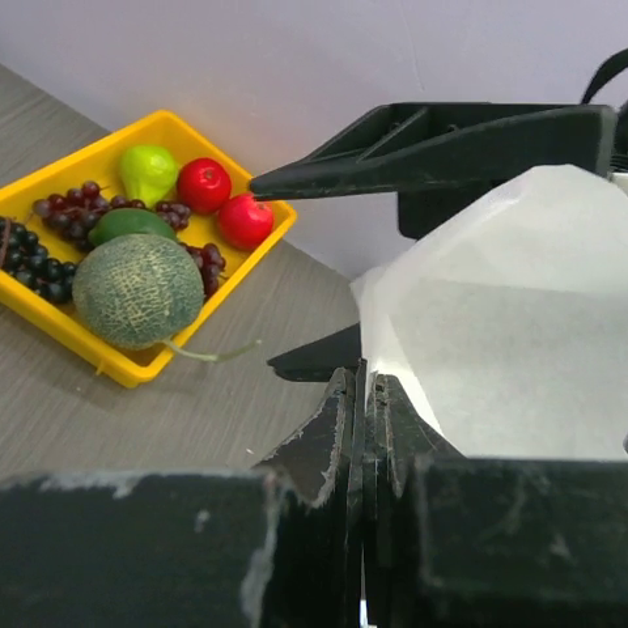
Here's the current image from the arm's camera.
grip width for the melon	12 centimeters
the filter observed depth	18 centimeters
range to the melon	47 centimeters
